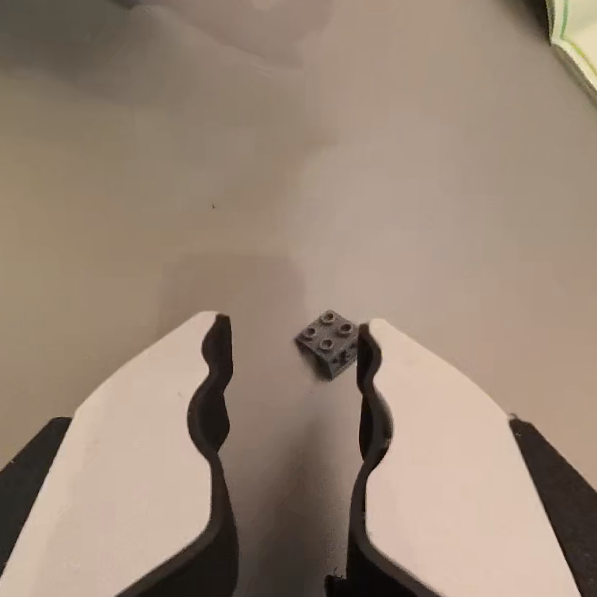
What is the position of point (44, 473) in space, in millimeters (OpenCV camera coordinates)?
(-39, 27, 78)

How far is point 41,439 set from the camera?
8.5 centimetres

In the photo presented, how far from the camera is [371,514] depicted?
72 millimetres

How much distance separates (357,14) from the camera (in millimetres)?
231

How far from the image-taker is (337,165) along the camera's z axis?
20.2 cm

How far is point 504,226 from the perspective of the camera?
0.201 meters

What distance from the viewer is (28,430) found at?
0.150 metres

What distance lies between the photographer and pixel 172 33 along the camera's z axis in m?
0.215

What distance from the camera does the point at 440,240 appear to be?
0.641ft

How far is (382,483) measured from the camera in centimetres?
7.8
